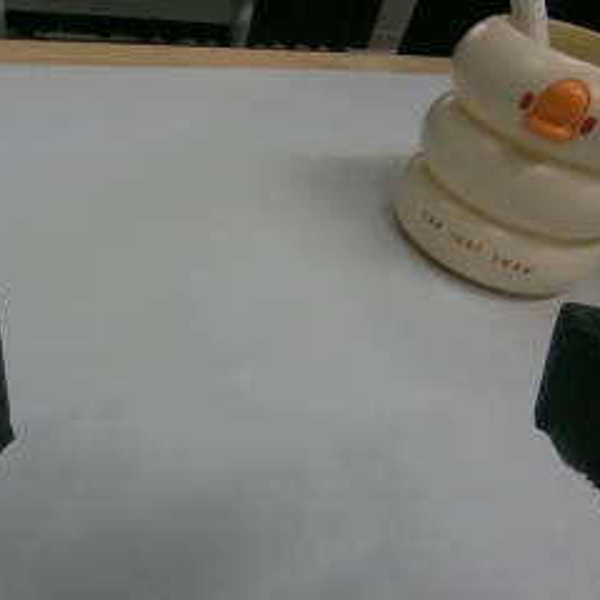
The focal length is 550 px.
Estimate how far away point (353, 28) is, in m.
2.492
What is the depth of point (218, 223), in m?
0.251
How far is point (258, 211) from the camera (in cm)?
26.6
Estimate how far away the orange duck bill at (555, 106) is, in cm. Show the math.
Real size ≈ 1.6 cm
Edges: (539, 98), (581, 119)
Size in the image = √((581 - 539)² + (119 - 98)²) = 47 px
Distance from the camera = focal length · real size / size in the image = 550 · 1.6 / 47 = 18.7 cm
